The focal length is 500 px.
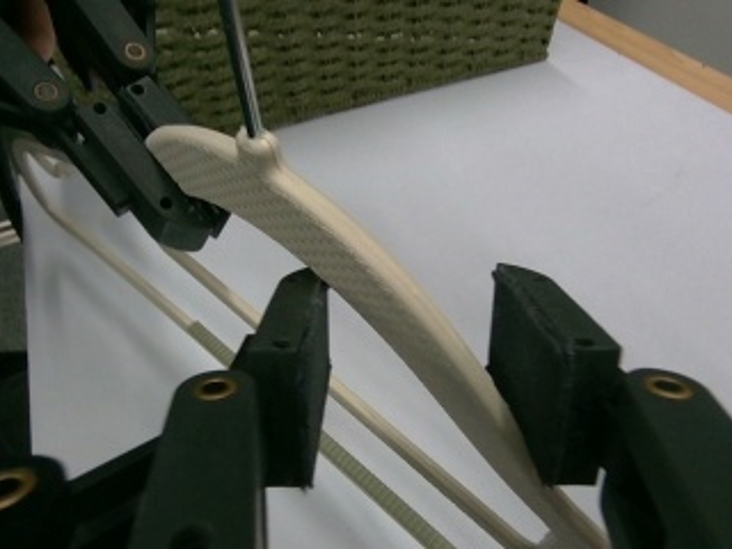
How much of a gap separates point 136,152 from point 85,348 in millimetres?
165

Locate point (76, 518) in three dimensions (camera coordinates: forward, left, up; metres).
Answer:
(0.062, 0.036, -0.030)

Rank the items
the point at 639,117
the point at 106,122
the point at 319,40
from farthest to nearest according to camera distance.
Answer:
1. the point at 639,117
2. the point at 319,40
3. the point at 106,122

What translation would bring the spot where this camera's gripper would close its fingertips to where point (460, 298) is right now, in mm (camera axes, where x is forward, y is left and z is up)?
(150, -40, -6)

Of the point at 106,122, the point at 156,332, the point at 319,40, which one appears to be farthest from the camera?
the point at 319,40

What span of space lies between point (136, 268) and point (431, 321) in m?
0.242

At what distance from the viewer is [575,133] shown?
36.2 centimetres

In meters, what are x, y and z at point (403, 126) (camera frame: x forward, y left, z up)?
(0.370, -0.028, 0.110)

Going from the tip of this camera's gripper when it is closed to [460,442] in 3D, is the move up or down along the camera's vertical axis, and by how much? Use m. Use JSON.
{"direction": "down", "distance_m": 0.065}

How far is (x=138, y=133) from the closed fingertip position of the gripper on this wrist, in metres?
0.077

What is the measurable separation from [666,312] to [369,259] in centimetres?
23.3

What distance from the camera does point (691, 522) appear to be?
5.0cm

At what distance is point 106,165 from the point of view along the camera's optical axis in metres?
0.118

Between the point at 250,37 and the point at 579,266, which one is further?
the point at 250,37

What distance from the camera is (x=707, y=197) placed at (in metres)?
0.313

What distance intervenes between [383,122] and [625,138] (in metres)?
0.177

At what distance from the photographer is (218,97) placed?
335mm

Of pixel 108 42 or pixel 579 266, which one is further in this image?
pixel 579 266

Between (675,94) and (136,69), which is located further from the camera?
(675,94)

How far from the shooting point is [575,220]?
300 millimetres

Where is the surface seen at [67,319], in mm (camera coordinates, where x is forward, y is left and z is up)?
(257, 154, -23)

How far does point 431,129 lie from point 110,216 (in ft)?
0.744

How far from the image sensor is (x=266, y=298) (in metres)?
0.264

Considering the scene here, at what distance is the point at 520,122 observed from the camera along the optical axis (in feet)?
1.222

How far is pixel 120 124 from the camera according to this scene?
11.9 cm

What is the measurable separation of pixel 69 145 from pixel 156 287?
0.535 feet

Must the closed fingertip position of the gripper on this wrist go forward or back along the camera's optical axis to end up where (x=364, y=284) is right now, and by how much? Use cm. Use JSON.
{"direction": "back", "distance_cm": 2.8}
